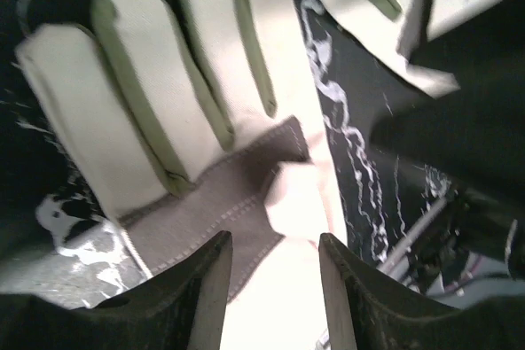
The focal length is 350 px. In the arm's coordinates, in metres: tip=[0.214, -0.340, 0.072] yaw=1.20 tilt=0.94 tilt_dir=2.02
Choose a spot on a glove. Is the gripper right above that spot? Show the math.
Glove: pixel (182, 124)
Where the gripper would land: (205, 212)
Error right in the image ~ -0.018 m
Error up in the image ~ 0.048 m
Image right, in the arm's axes = (cos(yaw), sin(yaw)) = (cos(1.20), sin(1.20)) = (0.362, 0.932)
Image up, in the arm's axes = (-sin(yaw), cos(yaw)) = (-0.932, 0.362)
Move = error right * image right + error up * image up = -0.018 * (0.362, 0.932) + 0.048 * (-0.932, 0.362) = (-0.051, 0.001) m
Goal = tip + move = (0.214, -0.340) + (-0.051, 0.001) = (0.163, -0.339) m
Distance to move = sqrt((-0.051)**2 + 0.001**2) = 0.051 m
Lined up (within 0.02 m)? 0.051 >= 0.02, so no
